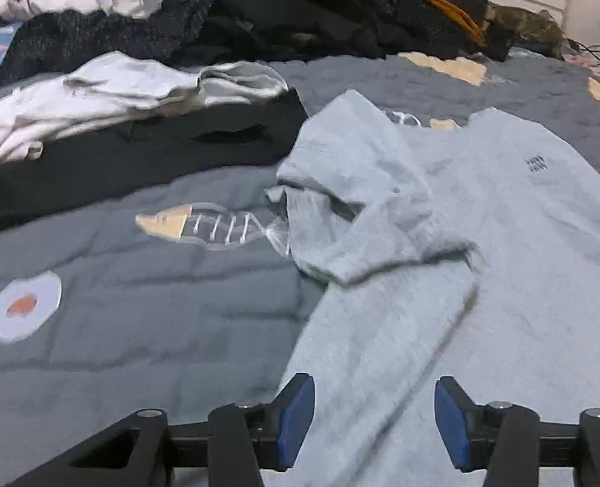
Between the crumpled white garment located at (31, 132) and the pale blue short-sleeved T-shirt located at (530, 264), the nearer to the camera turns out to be the pale blue short-sleeved T-shirt.
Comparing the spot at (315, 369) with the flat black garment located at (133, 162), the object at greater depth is the flat black garment located at (133, 162).
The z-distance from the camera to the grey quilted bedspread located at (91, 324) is 29.0 cm.
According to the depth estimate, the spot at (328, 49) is 79.8 cm from the camera.
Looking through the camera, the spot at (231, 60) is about 73.8 cm away.
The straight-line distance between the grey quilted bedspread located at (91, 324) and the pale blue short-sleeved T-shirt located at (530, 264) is 35.5 cm.
